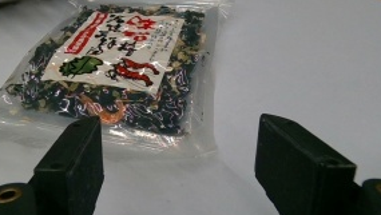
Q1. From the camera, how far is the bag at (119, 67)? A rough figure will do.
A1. 23 cm

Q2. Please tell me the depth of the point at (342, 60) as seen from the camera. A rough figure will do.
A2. 28 cm

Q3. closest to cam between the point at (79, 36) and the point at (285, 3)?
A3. the point at (79, 36)

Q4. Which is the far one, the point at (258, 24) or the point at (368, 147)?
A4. the point at (258, 24)

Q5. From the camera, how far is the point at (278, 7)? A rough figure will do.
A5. 36 cm

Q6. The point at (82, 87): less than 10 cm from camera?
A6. no

